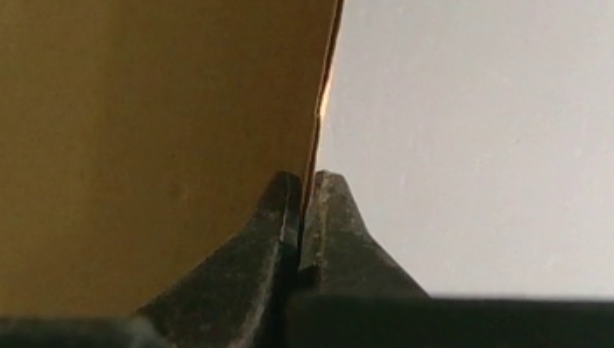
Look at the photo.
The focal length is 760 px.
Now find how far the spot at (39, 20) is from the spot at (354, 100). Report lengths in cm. 45.9 centimeters.
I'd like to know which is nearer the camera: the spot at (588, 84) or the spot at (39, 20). The spot at (39, 20).
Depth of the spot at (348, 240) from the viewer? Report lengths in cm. 10.4 centimeters.
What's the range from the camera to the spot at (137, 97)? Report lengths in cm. 18.3 centimeters.
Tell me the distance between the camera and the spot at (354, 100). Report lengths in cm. 62.6 centimeters.
